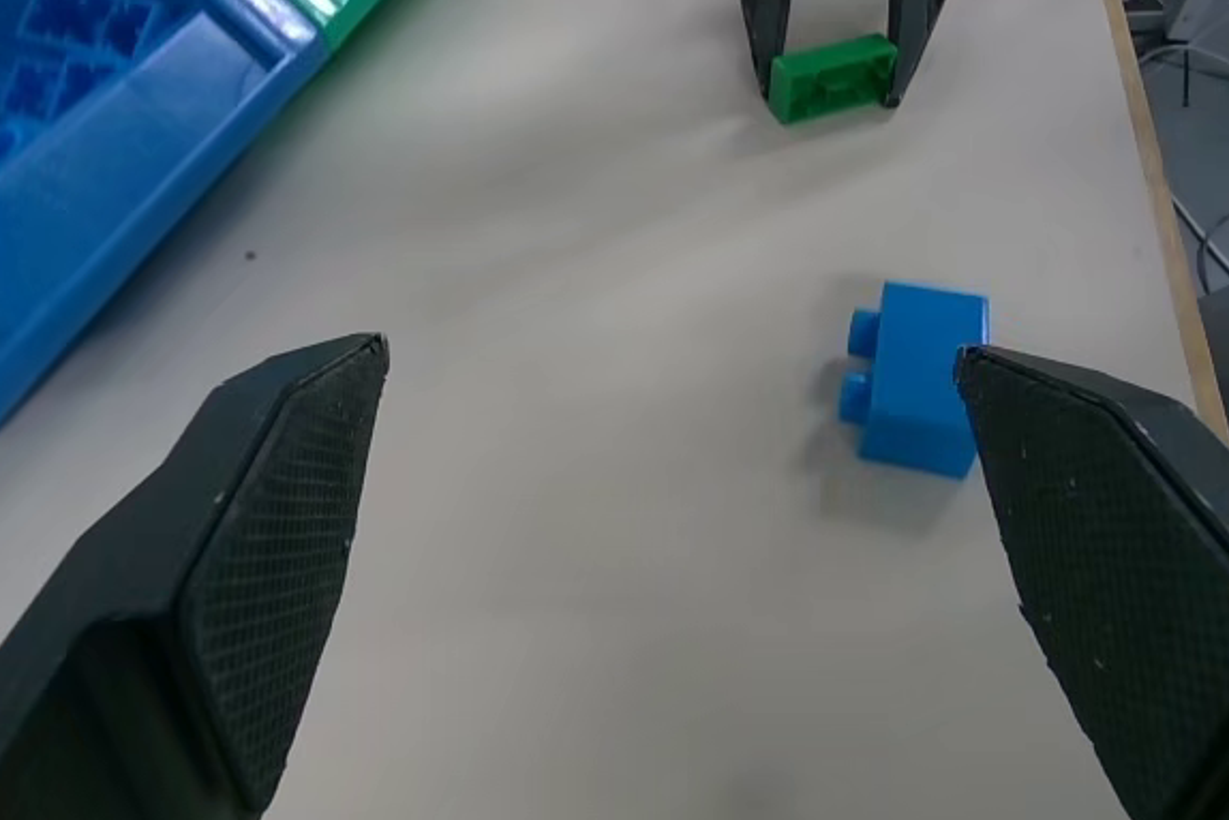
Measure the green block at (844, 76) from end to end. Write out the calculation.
Real size: about 3.3 cm
Edges: (769, 93), (894, 65)
Size in pixels = sqrt((894 - 769)^2 + (93 - 65)^2) = 128 px
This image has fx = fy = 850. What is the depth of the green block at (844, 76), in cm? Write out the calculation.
Distance = focal length * real size / size in pixels = 850 * 3.3 / 128 = 21.9 cm
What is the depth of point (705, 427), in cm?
15.9
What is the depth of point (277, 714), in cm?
6.9
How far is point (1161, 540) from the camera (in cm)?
6.6
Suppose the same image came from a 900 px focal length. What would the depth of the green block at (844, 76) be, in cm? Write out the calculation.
Distance = focal length * real size / size in pixels = 900 * 3.3 / 128 = 23.2 cm
